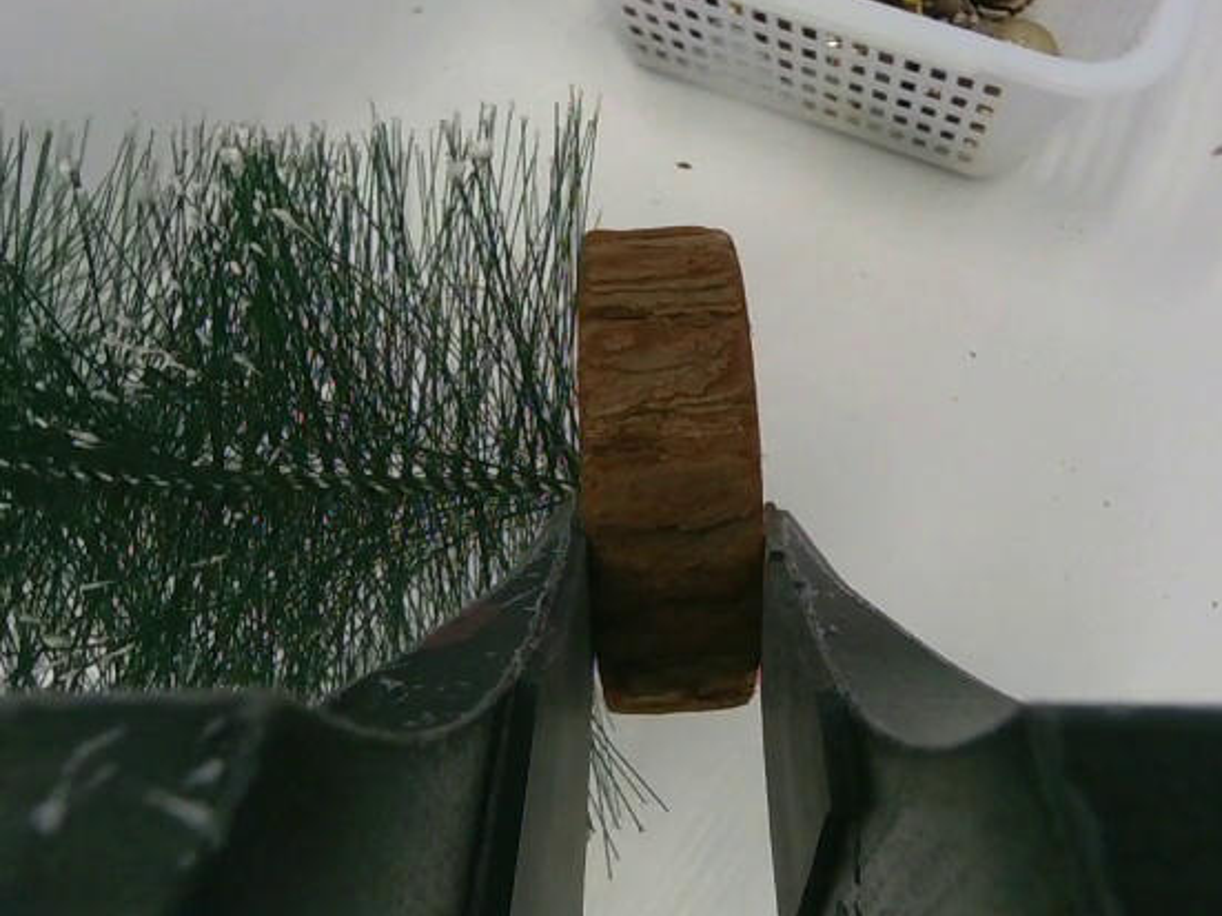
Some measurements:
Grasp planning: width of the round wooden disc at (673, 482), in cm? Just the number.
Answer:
2.6
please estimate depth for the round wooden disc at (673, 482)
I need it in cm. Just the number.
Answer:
12.5
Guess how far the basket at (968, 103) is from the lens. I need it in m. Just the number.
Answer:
0.337
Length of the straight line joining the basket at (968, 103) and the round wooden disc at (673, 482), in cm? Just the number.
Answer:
27.0
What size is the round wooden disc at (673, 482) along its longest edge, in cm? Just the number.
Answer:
7.6
